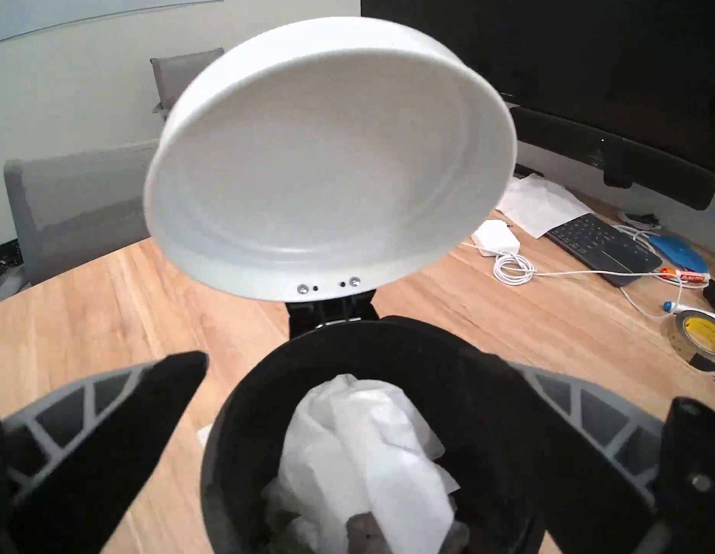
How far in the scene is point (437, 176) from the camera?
8.45 inches

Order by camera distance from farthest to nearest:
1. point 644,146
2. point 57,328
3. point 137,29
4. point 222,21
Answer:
1. point 222,21
2. point 137,29
3. point 644,146
4. point 57,328

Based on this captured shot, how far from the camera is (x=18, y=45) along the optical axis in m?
1.432

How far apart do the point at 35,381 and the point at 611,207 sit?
3.920 feet

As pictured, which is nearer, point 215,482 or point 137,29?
point 215,482

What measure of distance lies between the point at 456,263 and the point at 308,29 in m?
0.614

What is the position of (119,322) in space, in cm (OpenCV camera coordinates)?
(-38.2, 7.6, 55.6)

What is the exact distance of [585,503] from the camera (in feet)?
0.210

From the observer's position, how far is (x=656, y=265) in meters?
0.649

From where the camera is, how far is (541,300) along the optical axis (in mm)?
611

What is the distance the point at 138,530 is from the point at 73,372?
265 mm

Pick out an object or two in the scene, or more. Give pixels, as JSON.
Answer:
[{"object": "tissue", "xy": [372, 485]}]

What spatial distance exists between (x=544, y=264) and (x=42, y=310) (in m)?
0.915

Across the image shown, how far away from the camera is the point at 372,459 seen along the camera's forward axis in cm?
15.2

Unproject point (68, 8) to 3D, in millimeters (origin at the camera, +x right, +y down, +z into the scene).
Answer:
(-1517, -1414, 1505)

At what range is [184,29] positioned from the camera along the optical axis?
1.946 meters

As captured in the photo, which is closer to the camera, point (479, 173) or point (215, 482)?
point (215, 482)

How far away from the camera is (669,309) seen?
0.578 m
